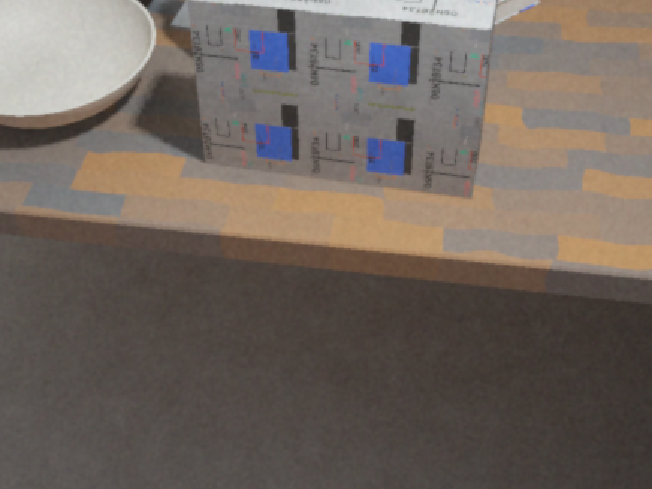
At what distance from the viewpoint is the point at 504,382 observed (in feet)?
5.101

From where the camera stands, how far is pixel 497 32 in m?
1.034

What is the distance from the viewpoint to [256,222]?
86.6cm

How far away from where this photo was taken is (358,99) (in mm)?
833

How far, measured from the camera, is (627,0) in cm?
106.5

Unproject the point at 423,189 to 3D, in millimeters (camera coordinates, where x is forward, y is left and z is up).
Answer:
(885, -77, 44)

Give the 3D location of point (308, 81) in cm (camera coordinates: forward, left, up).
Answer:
(83.0, 1.3, 12.2)

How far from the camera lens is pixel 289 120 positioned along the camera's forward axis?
33.92 inches

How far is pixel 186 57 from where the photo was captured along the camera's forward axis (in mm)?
1014

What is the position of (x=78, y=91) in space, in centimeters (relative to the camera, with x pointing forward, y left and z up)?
(97.5, 22.1, 13.6)

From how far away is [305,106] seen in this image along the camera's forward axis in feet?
2.783

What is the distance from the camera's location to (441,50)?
2.578 ft
